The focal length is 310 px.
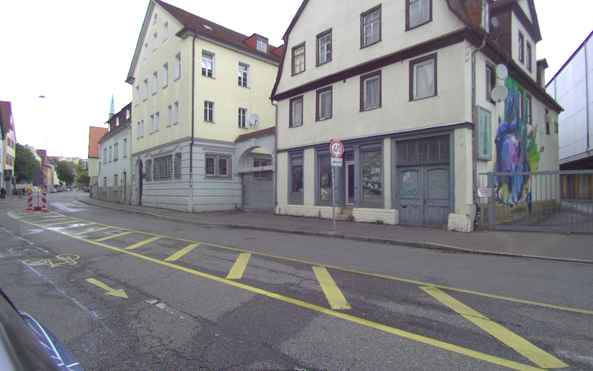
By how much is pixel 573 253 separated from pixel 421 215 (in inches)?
193

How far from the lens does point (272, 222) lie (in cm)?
1405

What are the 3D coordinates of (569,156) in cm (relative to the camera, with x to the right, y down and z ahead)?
(3255, -312, 3605)

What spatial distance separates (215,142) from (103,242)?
40.1ft

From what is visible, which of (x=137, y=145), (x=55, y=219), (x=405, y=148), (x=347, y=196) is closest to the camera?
(x=405, y=148)

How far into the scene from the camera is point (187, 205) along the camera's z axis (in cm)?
1880

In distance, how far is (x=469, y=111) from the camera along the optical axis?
10.7 meters

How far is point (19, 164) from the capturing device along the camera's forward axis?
6305cm

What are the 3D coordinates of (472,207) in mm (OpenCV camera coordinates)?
(6091, 757, 10382)

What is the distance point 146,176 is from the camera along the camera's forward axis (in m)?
24.6

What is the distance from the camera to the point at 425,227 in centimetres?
1144

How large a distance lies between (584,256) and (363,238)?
513cm

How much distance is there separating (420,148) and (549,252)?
7.39 metres

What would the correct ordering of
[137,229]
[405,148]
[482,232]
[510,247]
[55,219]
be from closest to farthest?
[510,247]
[482,232]
[137,229]
[405,148]
[55,219]

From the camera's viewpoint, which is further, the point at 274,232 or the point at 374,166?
the point at 374,166

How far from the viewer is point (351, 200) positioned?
1466 centimetres

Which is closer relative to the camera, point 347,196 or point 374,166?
point 374,166

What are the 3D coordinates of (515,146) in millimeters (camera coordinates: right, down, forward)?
(10220, -1668, 14074)

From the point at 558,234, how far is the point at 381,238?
18.1ft

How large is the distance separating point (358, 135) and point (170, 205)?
13.7m

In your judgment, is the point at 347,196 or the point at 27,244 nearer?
the point at 27,244

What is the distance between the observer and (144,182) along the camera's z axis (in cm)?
2498

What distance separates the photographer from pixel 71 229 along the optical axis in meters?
11.7
